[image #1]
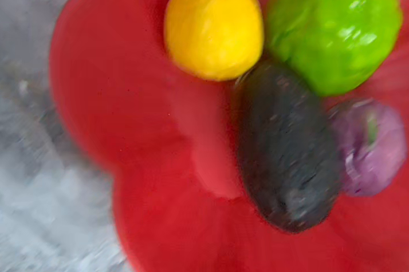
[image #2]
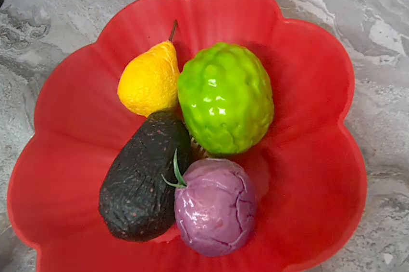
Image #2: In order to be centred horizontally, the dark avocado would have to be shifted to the right.
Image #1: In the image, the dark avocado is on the right.
